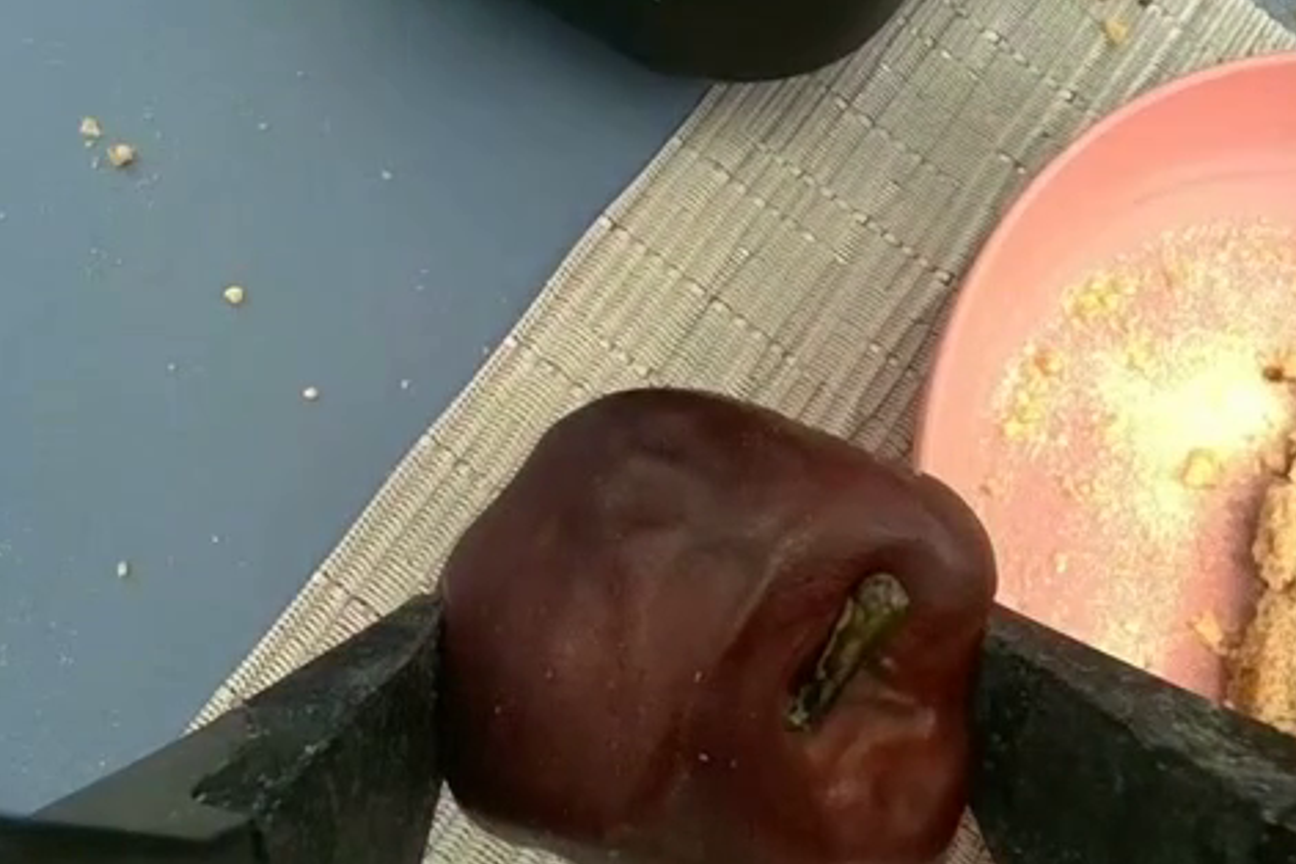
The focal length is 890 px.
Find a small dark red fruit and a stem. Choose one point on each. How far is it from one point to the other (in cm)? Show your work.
Small dark red fruit: at (716, 659), depth ≈ 7.9 cm
Stem: at (846, 650), depth ≈ 8.2 cm
Gap in the image plane ≈ 1.2 cm
Depth gap = 8.2 - 7.9 = 0.3 cm
Distance = √(gap in the image plane² + depth gap²) = √(1.2² + 0.3²) = 1.2 cm
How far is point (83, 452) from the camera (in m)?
0.143
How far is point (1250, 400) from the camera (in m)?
0.178
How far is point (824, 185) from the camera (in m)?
0.175
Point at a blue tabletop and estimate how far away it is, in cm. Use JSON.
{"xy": [53, 400], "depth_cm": 14.4}
